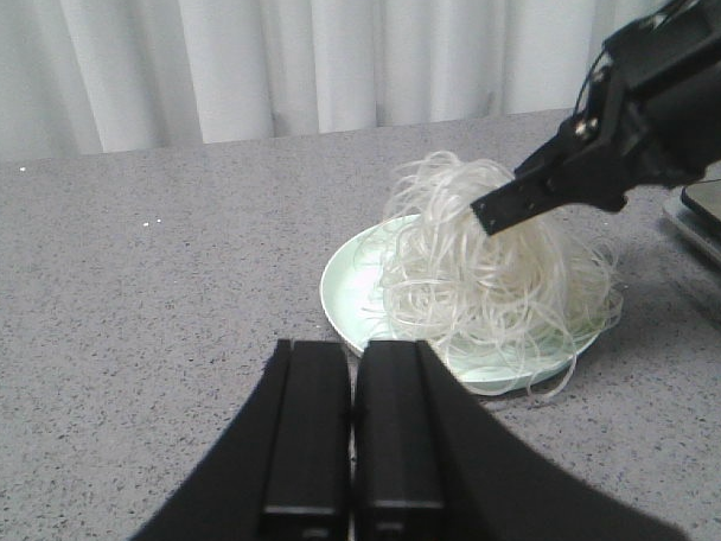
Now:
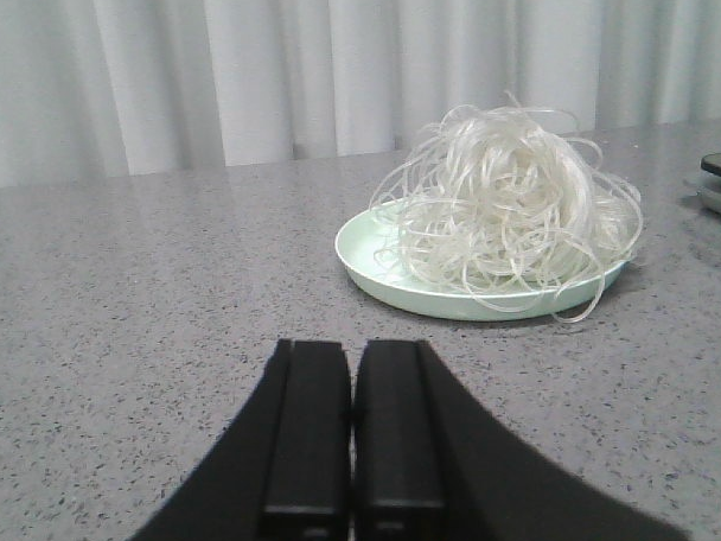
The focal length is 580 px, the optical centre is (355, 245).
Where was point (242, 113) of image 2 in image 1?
[219, 89]
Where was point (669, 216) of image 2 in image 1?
[646, 245]
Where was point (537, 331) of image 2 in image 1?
[512, 406]
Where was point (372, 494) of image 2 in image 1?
on the gripper
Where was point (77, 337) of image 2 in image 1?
[66, 397]
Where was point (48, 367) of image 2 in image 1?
[40, 438]
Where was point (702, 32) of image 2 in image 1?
hidden
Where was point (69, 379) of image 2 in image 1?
[62, 456]
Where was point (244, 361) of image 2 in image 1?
hidden
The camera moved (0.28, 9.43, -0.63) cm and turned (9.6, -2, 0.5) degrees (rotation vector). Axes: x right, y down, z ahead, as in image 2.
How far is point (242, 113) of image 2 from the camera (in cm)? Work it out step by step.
Match in image 1: (219, 89)
Lens distortion: small
Corrected for the turn = (219, 89) rotated by (-9.6, 2, -0.5) degrees = (243, 191)
Disparity in y = 191 − 113 = 78 px
Pixels from centre = 191 − 245 = -54 px
Depth = (focal length × move down − pixels from centre × move ahead) / disparity = (580 × 9.43 − (-54) × (-0.63)) / 78 = (5469.4 − 34.02) / 78 = 5435.38 / 78 = 69.7 cm
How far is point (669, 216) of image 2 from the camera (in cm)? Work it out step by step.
Match in image 1: (646, 245)
Lens distortion: small
Corrected for the turn = (646, 245) rotated by (-9.6, 2, -0.5) degrees = (677, 341)
Disparity in y = 341 − 216 = 125 px
Pixels from centre = 341 − 245 = 96 px
Depth = (focal length × move down − pixels from centre × move ahead) / disparity = (580 × 9.43 − 96 × (-0.63)) / 125 = (5469.4 − (-60.48)) / 125 = 5529.88 / 125 = 44.2 cm
